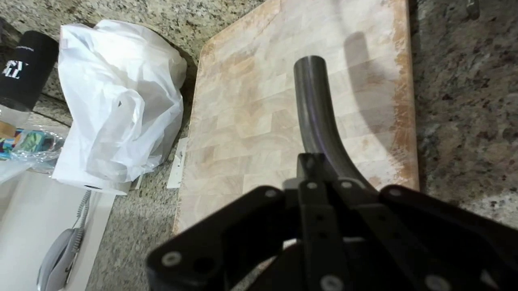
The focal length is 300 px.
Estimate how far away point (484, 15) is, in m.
0.284
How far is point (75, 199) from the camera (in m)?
1.146
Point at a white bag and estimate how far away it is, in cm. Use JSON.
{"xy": [121, 67], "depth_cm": 54.6}
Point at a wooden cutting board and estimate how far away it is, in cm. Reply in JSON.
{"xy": [245, 148], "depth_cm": 39.6}
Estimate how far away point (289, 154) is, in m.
0.335
